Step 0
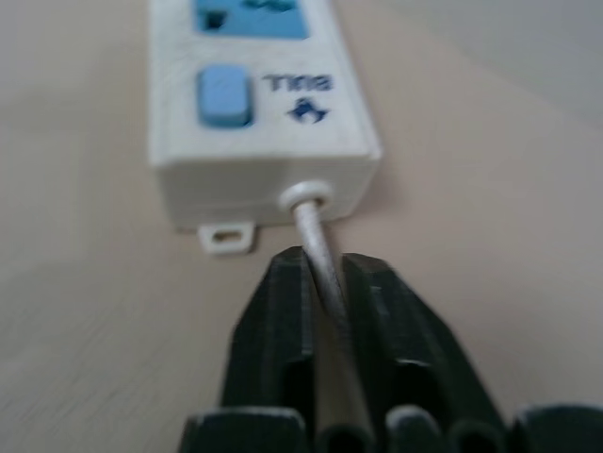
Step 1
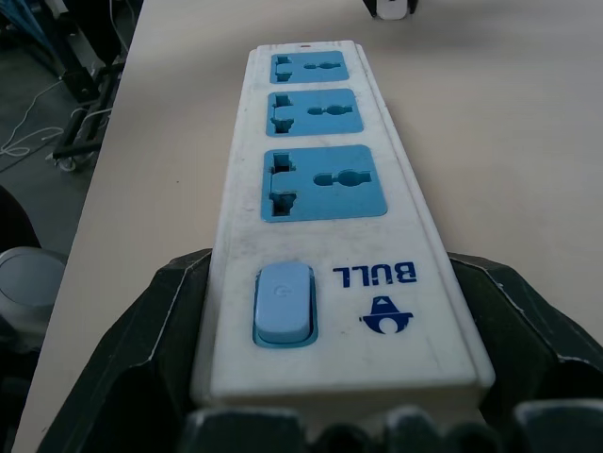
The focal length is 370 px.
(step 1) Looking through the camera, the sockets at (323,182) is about 0.103 m away.
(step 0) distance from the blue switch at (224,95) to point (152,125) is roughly 0.019 m
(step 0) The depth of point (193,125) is 0.090 m.
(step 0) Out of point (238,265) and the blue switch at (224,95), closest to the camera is the blue switch at (224,95).
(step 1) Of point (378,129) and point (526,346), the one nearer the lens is point (526,346).
